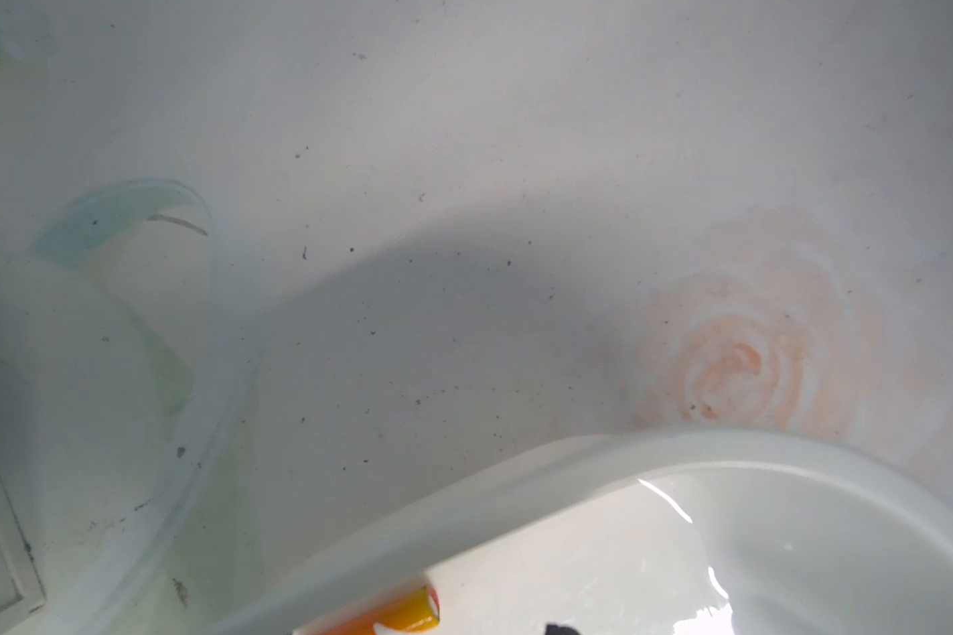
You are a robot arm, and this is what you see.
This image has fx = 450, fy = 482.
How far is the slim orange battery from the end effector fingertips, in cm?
Around 3.7 cm, I'd say.
